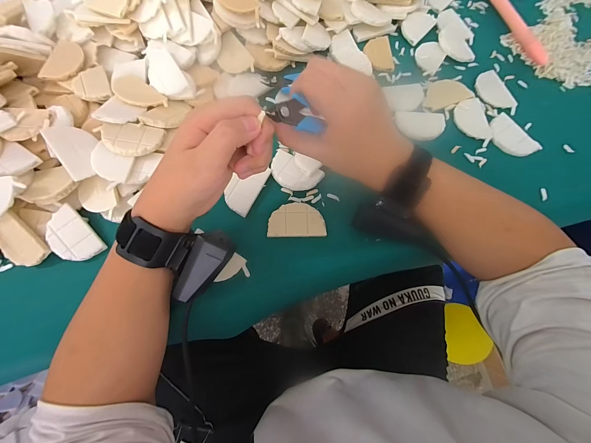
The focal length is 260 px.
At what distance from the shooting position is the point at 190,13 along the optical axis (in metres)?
0.356

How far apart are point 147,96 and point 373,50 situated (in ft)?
1.119

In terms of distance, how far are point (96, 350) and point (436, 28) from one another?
622 millimetres

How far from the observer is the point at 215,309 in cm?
28.5

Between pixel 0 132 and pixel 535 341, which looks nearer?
pixel 535 341

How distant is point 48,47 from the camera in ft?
1.175

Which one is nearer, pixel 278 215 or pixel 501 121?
pixel 278 215

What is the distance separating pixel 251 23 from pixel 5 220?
1.264 feet

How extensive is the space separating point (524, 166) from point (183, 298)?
0.455m

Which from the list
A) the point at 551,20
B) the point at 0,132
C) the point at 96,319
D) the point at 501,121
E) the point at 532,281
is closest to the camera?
the point at 96,319

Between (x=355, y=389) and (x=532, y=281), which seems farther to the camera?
(x=355, y=389)

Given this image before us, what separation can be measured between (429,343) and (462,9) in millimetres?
609

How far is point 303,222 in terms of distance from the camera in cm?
30.5

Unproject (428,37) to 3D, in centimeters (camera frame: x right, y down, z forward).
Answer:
(21.7, -30.0, 41.9)

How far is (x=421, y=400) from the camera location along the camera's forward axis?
0.256 meters

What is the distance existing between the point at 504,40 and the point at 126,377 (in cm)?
67.9

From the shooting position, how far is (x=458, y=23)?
1.384 ft

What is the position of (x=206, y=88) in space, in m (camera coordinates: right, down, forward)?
(-0.122, -0.183, 0.353)

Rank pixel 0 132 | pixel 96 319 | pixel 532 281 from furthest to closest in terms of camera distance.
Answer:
pixel 0 132, pixel 532 281, pixel 96 319

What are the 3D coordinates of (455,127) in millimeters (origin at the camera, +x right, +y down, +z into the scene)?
(225, -132, 362)

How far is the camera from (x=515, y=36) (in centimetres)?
41.4

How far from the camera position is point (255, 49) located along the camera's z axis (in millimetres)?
368

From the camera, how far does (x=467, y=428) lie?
0.694 feet
